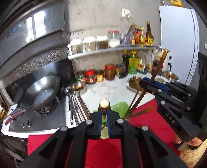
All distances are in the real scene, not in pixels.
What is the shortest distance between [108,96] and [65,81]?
39.9 cm

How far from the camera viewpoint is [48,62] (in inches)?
19.90

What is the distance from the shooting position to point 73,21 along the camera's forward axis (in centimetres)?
40.9

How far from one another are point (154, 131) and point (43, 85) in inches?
32.23

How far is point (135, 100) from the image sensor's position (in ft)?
1.61

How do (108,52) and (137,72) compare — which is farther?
(137,72)

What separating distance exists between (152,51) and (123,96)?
0.61 meters

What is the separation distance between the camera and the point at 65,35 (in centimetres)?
41.6

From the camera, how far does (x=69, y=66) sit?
1.968ft

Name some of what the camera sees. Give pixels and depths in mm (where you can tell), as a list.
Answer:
- pale marble counter (111, 90): 600 mm
- white refrigerator (178, 43)

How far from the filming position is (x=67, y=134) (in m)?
0.06

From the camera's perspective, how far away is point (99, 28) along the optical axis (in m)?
0.51

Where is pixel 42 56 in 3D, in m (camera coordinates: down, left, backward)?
(-0.245, 0.483, -0.459)

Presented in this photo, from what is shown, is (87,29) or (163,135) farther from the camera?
(87,29)

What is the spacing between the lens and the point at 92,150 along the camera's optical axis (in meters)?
0.26

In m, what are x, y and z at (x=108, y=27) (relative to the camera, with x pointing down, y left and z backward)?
(-0.488, -0.048, -0.519)

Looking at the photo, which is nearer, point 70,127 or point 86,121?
point 86,121

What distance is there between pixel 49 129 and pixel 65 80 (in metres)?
0.44
